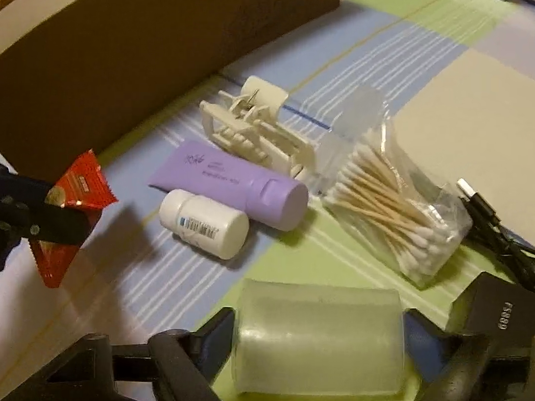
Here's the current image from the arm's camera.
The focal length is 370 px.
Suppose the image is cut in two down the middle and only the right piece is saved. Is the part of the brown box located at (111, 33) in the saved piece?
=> no
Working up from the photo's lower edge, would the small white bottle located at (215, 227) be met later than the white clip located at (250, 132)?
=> no
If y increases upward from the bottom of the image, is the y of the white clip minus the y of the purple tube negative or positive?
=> positive
